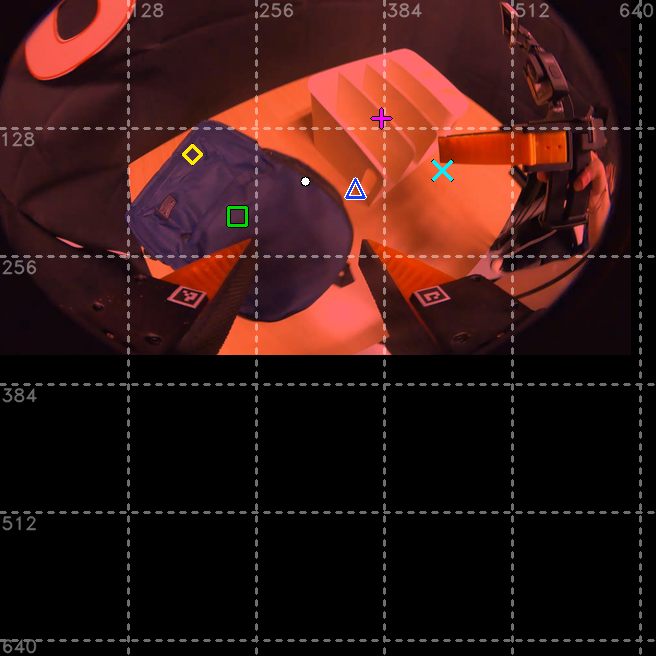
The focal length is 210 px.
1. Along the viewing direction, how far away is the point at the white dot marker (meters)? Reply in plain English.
The picture puts the point at the white dot marker at a depth of 0.347 metres.
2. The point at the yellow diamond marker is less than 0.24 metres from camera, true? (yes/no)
No
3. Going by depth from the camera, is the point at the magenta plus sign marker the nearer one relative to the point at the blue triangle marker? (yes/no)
Yes
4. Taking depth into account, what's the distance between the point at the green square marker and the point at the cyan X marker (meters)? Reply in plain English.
The straight-line distance between the point at the green square marker and the point at the cyan X marker is 0.456 metres.
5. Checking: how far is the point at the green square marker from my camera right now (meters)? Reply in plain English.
The depth of the point at the green square marker is 0.328 metres.
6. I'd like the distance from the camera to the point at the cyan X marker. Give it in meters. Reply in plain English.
In this image, the depth of the point at the cyan X marker is roughly 0.437 metres.
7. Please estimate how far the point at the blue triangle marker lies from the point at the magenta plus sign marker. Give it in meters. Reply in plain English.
The Euclidean distance from the point at the blue triangle marker to the point at the magenta plus sign marker measures 0.163 metres.
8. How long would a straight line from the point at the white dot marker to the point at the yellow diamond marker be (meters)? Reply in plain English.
A string stretched from the point at the white dot marker to the point at the yellow diamond marker would measure 0.226 metres.
